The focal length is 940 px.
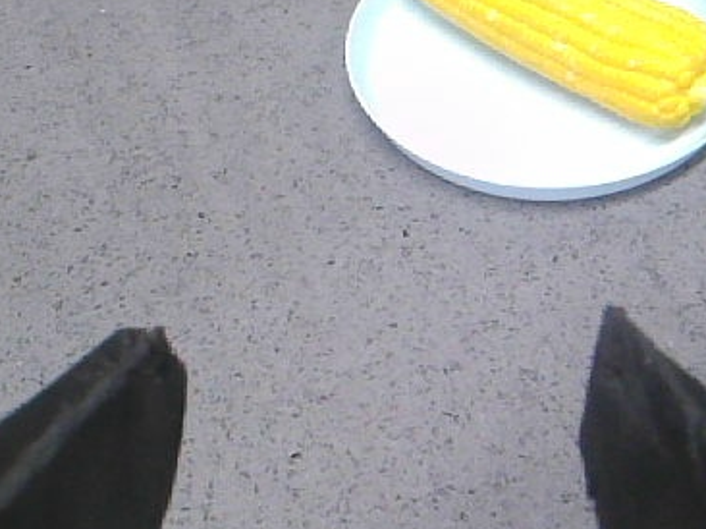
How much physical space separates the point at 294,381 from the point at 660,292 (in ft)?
0.46

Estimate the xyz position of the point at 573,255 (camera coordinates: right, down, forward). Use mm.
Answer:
(87, -3, 369)

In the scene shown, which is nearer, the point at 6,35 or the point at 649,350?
the point at 649,350

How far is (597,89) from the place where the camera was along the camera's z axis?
393 mm

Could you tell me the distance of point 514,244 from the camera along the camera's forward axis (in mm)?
376

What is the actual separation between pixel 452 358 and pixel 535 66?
143 mm

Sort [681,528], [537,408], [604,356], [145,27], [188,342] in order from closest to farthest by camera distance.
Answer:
[681,528]
[604,356]
[537,408]
[188,342]
[145,27]

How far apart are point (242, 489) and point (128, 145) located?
177mm

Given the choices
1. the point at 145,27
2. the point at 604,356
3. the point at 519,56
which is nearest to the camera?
the point at 604,356

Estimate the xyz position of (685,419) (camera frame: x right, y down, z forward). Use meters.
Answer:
(0.032, 0.015, 0.093)

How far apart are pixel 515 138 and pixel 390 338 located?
0.11 meters

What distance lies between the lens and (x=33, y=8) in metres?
0.50

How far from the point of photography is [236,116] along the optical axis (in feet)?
1.43

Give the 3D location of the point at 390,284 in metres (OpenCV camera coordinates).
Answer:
(0.015, 0.008, 0.372)

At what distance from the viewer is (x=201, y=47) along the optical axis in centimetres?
46.7

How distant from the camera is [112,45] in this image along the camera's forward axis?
1.563 feet

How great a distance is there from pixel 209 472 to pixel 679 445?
263 millimetres

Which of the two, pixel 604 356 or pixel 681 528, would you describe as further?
pixel 604 356

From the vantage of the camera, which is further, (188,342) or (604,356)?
(188,342)

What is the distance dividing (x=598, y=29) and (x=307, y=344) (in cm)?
17.7

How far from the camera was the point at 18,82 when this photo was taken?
46.8 centimetres

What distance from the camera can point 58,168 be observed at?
43.1cm

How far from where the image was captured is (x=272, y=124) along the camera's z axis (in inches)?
16.94
